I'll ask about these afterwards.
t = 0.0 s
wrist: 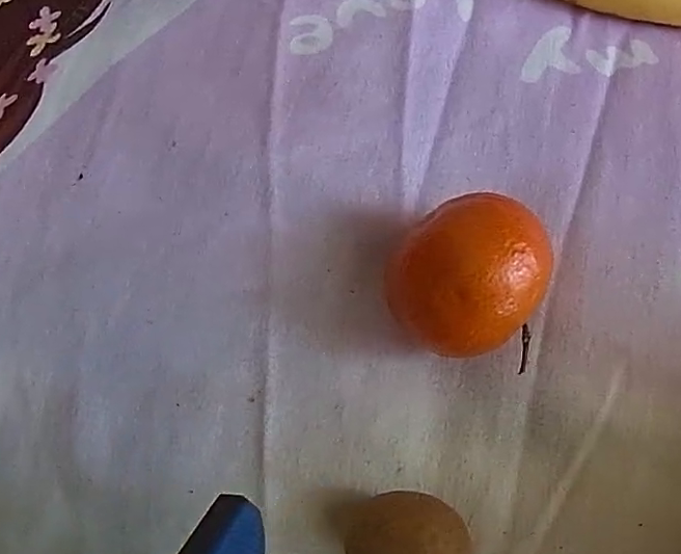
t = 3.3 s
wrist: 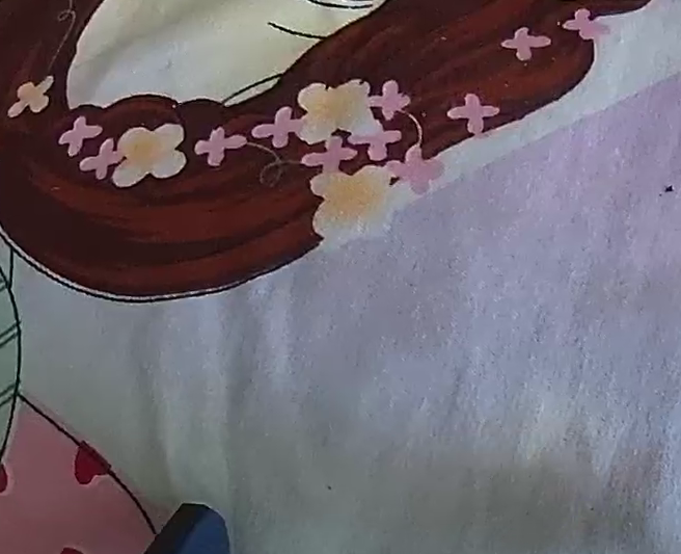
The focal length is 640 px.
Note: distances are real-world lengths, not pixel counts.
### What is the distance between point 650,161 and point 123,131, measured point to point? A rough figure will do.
Approximately 5 inches.

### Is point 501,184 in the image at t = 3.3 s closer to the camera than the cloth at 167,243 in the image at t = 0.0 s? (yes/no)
Yes.

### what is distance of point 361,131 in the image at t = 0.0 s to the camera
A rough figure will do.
Approximately 6 inches.

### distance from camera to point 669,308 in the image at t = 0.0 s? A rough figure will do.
Approximately 6 inches.

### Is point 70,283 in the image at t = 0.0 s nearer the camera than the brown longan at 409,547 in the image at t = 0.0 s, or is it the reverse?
The brown longan at 409,547 in the image at t = 0.0 s.

